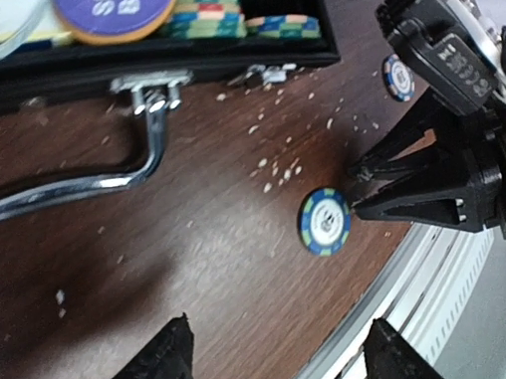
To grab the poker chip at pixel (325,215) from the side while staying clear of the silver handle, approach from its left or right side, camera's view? Right
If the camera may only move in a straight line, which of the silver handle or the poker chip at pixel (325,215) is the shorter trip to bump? The silver handle
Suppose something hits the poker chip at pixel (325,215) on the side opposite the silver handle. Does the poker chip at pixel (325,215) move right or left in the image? Left
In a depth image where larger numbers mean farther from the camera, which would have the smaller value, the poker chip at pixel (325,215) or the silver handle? The silver handle
